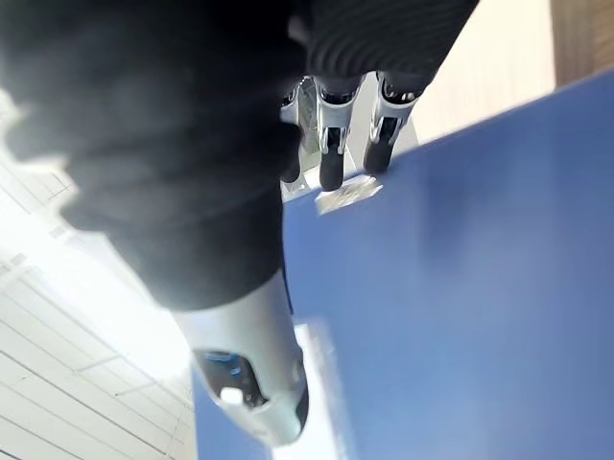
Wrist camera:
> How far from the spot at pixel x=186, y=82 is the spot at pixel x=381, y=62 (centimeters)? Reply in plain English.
The spot at pixel x=381, y=62 and the spot at pixel x=186, y=82 are 6.0 cm apart.
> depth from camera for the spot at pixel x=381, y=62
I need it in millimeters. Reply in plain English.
From the lens, the spot at pixel x=381, y=62 is about 80 mm away.
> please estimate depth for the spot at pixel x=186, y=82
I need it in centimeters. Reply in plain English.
The z-distance from the camera to the spot at pixel x=186, y=82 is 4.3 cm.
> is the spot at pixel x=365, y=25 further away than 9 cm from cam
no
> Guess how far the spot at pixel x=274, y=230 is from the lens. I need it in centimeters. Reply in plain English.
The spot at pixel x=274, y=230 sits 6.7 cm from the camera.
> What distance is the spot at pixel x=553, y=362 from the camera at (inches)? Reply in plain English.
In camera coordinates, the spot at pixel x=553, y=362 has a depth of 3.8 in.
